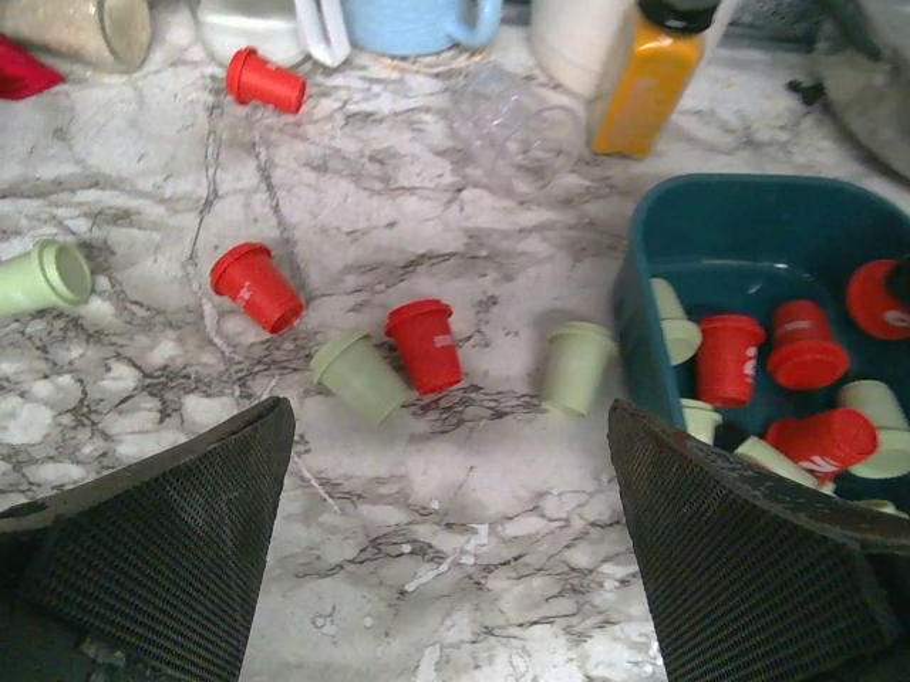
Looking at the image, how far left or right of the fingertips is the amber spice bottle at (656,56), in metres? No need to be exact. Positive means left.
-0.12
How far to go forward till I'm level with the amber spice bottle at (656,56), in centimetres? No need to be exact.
24
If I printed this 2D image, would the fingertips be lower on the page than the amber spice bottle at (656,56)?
yes
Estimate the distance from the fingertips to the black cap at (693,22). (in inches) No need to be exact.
11
